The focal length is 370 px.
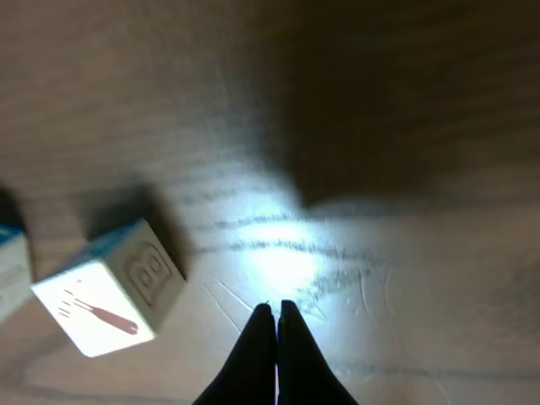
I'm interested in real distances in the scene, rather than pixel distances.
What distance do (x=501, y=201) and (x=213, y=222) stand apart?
3.57 inches

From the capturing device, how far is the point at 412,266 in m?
0.121

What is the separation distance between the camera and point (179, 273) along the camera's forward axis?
13.7 cm

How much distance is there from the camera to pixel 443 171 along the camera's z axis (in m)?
0.107

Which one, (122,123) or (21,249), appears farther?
(21,249)

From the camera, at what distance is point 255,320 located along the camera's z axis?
8.3 cm

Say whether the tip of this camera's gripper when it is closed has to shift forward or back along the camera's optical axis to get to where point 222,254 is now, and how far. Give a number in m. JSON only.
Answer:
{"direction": "forward", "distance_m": 0.037}

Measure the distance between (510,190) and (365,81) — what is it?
5.4 centimetres

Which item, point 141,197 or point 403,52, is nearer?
point 403,52

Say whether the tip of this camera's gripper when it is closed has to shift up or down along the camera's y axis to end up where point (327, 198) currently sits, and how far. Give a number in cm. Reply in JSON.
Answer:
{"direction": "up", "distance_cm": 3.6}

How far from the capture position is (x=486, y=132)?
0.331 feet

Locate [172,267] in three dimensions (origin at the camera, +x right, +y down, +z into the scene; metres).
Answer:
(-0.036, 0.024, 0.134)

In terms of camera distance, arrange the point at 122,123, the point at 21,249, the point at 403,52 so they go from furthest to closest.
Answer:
1. the point at 21,249
2. the point at 122,123
3. the point at 403,52

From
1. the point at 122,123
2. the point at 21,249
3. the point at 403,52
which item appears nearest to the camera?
the point at 403,52

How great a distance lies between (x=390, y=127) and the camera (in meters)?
0.105

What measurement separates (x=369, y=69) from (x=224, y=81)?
0.136ft

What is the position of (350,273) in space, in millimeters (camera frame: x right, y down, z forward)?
(28, 25, 126)

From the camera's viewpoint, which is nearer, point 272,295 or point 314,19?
point 314,19

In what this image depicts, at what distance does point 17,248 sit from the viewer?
13.9cm

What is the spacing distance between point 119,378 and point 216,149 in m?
0.123

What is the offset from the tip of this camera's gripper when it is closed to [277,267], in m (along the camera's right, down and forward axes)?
(0.003, -0.012, 0.035)

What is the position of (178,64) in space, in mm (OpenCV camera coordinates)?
(-27, -41, 108)

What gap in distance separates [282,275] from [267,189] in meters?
0.033

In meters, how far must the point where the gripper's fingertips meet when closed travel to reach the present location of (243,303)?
0.045

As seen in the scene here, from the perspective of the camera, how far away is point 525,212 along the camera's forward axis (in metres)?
0.108

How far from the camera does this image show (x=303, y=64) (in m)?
0.102

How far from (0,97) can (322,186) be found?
112 mm
